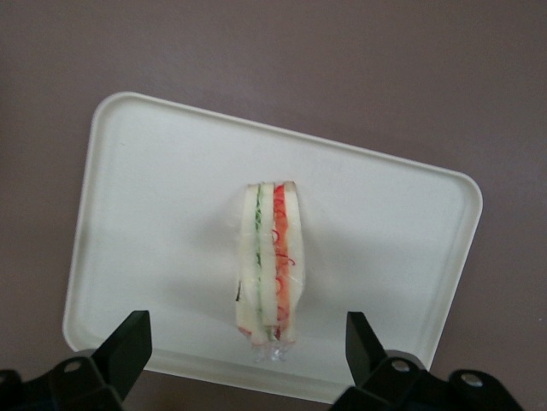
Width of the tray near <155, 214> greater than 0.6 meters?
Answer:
Nope.
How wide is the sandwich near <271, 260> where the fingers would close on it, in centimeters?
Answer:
5.2 centimeters or so.
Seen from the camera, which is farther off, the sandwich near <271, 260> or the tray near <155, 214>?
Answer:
The tray is the more distant one.
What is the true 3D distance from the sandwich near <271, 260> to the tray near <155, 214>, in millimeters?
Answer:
roughly 131 millimeters
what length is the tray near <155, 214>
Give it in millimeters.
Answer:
386 millimeters.
